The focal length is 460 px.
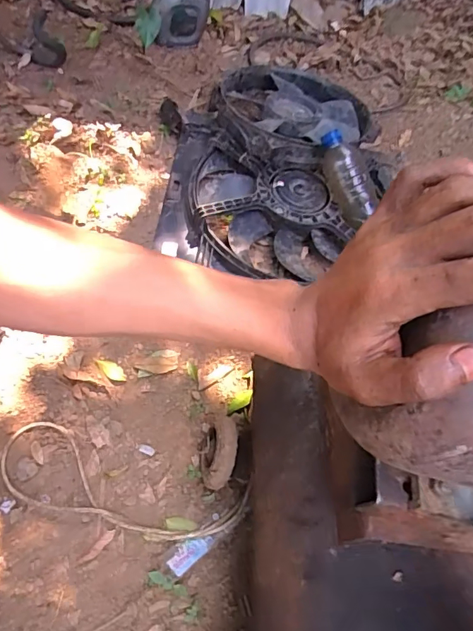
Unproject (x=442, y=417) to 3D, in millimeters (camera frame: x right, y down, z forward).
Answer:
(90, 48, 237)

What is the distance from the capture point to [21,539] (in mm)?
543

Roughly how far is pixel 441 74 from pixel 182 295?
135.0 cm

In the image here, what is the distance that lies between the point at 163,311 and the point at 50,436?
1.466 ft

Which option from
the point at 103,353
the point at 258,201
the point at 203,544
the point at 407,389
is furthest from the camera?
the point at 258,201

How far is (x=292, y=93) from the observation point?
104.0 centimetres

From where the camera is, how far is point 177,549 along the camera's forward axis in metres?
0.58

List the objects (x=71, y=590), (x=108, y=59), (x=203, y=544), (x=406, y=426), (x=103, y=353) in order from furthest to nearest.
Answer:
1. (x=108, y=59)
2. (x=103, y=353)
3. (x=203, y=544)
4. (x=71, y=590)
5. (x=406, y=426)

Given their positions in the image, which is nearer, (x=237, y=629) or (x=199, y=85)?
(x=237, y=629)

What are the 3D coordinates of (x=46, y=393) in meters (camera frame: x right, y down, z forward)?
(-0.291, 0.118, 0.643)

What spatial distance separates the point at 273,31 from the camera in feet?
4.37

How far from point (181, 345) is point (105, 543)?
316 millimetres

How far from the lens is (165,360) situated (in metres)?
0.72

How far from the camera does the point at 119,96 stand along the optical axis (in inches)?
40.75

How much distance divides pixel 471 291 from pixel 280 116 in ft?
2.67

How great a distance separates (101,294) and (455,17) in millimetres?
1589

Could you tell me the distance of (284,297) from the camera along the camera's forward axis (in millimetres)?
294

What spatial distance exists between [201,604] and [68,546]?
182 millimetres

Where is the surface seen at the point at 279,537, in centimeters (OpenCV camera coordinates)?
(3.1, 20.2, 42.8)

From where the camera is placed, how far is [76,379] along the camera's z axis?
0.66m

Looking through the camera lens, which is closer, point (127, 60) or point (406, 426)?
point (406, 426)

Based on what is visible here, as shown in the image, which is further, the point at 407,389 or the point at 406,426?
the point at 406,426

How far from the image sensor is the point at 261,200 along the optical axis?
86.1 centimetres
